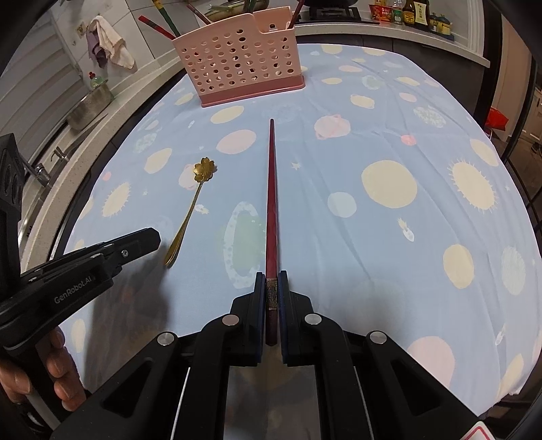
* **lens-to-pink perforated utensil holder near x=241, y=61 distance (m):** 0.237
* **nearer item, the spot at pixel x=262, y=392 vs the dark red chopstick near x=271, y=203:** spot at pixel x=262, y=392
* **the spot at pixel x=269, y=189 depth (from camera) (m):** 0.173
